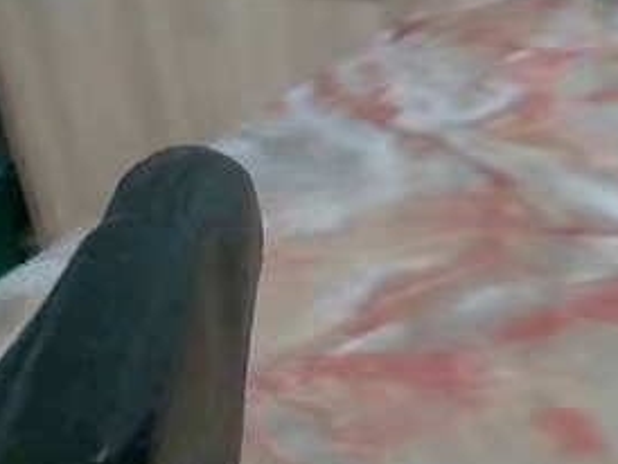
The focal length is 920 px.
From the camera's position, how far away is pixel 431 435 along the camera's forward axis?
11.57 inches

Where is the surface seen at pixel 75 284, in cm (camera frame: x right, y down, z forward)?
(-1.8, 0.4, 7.1)

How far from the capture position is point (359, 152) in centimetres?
49.0

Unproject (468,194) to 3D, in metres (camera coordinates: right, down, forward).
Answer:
(0.078, -0.018, 0.437)

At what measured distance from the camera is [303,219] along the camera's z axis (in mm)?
430

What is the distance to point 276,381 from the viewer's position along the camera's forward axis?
0.327 m

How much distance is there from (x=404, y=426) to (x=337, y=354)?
0.048 metres

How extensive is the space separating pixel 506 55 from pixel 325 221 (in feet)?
0.830

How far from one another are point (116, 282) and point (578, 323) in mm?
294

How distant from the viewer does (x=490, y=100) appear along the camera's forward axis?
540 mm

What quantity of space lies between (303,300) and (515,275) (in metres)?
0.089

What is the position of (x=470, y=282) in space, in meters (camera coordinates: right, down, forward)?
(0.067, 0.021, 0.369)

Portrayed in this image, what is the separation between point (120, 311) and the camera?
6.7 cm

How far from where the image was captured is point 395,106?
542mm

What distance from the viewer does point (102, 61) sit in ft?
3.522

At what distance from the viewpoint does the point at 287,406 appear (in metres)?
0.314

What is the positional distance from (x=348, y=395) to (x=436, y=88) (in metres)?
0.294

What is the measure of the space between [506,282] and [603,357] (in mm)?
59
